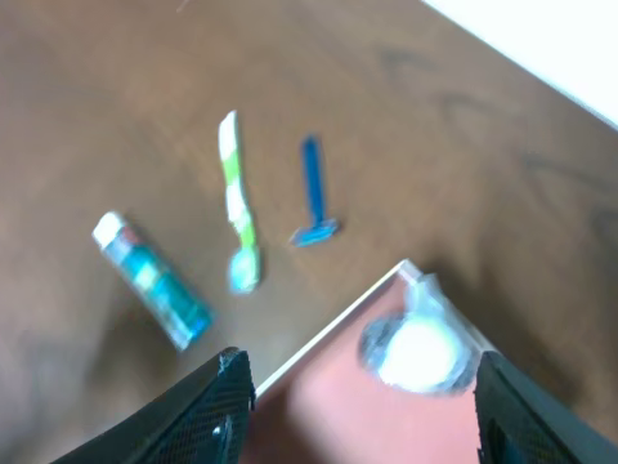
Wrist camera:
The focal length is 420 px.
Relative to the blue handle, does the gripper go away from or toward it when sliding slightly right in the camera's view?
Away from.

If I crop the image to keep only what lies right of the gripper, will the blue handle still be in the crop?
No.

